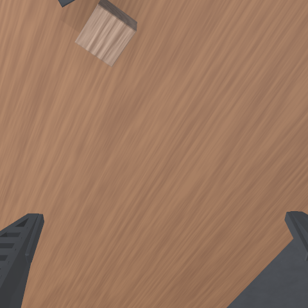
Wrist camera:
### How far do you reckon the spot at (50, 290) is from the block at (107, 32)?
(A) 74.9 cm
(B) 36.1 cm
B

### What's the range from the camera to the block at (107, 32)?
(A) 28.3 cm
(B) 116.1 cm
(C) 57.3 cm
A

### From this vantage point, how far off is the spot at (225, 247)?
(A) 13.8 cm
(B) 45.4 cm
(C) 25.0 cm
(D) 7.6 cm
B

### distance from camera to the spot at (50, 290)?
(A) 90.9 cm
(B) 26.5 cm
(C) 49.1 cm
C

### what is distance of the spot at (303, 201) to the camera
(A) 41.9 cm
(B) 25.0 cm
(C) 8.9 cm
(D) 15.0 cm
A

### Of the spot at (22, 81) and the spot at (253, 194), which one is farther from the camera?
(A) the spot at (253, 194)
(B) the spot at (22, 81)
A

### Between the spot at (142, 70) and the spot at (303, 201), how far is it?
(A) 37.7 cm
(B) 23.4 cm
B

